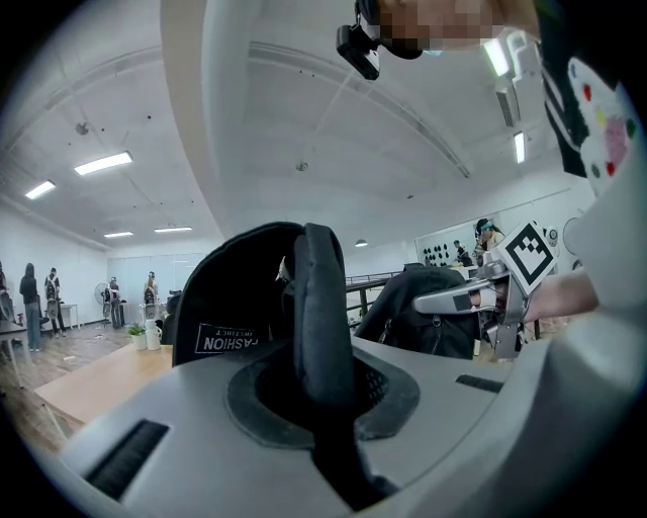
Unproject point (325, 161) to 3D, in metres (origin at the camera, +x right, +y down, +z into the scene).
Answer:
(0.045, -2.323, 3.241)

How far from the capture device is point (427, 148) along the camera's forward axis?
8.953ft

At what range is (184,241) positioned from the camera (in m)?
4.600

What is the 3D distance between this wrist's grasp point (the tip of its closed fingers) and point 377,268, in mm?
8338

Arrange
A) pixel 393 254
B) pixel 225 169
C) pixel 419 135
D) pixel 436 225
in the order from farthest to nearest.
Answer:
1. pixel 393 254
2. pixel 436 225
3. pixel 225 169
4. pixel 419 135

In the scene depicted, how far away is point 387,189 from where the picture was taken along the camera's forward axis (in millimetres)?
4589

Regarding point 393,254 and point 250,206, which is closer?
point 250,206

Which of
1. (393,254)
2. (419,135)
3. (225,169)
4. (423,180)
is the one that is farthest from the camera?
(393,254)

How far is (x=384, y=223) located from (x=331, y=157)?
14.272 feet

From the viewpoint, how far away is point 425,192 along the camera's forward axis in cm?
480.9

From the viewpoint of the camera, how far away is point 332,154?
3.041 metres

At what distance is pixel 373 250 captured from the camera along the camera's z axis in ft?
26.840

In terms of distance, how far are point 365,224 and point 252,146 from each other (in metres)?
5.520

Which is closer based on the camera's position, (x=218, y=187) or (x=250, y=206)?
(x=218, y=187)

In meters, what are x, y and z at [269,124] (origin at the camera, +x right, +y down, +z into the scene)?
(-0.934, -2.346, 2.062)

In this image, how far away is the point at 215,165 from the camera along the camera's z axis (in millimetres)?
1164

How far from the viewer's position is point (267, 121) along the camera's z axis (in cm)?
199.1

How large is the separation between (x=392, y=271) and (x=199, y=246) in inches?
337.94

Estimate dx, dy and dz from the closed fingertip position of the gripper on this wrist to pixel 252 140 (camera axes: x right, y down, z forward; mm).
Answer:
(-1349, -2317, 2188)

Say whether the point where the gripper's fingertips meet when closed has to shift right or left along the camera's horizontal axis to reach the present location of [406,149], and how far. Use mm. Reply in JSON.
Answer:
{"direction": "right", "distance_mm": 1958}

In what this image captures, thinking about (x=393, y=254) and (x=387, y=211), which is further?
(x=393, y=254)

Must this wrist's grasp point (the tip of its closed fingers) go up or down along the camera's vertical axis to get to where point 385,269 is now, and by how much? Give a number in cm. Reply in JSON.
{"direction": "down", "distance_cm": 47.4}

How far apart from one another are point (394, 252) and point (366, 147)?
5587 mm

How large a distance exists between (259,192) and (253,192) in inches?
6.84

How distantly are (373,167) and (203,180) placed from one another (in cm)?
381.4

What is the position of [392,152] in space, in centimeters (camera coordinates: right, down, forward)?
(165.3, -255.0, 299.9)

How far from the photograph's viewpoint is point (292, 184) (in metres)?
3.932
